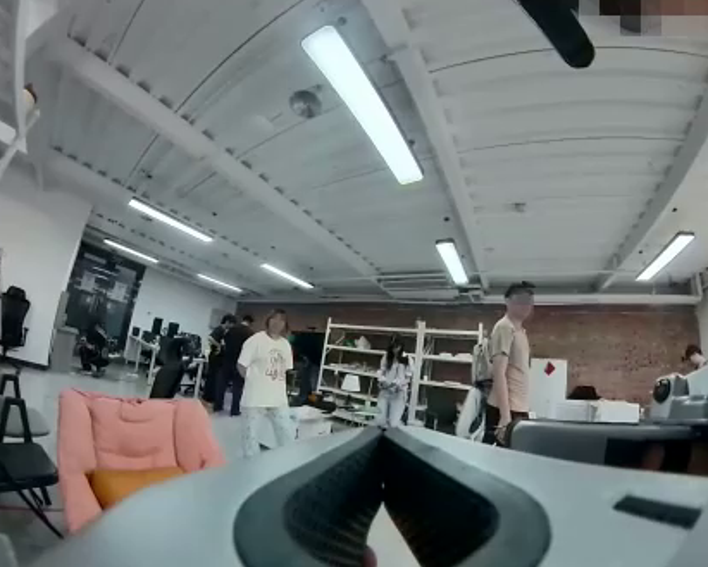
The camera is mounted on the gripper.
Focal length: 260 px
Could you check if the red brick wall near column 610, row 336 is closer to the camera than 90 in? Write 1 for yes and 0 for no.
0
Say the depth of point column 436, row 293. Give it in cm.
approx. 457 cm
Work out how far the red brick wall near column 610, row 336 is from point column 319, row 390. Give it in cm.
approx. 539 cm
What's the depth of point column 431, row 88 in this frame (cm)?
approx. 139 cm
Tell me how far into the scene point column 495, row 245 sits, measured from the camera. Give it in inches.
approx. 125 in
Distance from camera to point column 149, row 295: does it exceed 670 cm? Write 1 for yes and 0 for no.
0
